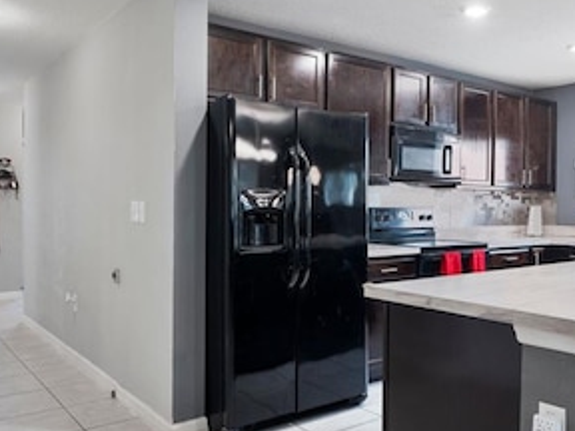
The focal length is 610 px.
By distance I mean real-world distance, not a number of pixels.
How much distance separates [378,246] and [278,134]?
4.23 ft

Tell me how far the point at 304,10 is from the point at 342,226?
137cm

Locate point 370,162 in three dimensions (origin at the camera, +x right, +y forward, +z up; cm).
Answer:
(64, 455, 40)

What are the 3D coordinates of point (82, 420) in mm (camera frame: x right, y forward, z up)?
(-1092, 3652, -1132)

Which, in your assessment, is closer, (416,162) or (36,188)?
(416,162)

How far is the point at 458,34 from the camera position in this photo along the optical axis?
4100 millimetres

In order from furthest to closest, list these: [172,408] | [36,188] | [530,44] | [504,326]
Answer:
1. [36,188]
2. [530,44]
3. [172,408]
4. [504,326]

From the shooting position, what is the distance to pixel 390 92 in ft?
15.1

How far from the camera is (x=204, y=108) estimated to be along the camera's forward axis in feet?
11.1

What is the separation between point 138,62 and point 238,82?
0.57 m

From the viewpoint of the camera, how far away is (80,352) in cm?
472

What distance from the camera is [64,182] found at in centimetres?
517

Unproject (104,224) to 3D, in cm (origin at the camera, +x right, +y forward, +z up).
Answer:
(-114, 425, -6)

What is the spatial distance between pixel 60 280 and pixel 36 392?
3.89ft

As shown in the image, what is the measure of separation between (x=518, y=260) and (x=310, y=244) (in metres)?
2.24

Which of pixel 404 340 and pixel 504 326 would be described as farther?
pixel 404 340

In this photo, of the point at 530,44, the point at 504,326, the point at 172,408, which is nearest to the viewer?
the point at 504,326

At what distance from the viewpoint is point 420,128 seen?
15.5ft

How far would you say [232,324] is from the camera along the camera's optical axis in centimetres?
320

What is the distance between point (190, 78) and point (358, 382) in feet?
6.38

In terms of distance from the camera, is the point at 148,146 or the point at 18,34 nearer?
the point at 148,146

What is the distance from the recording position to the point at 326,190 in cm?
343

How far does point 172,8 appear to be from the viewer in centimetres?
327
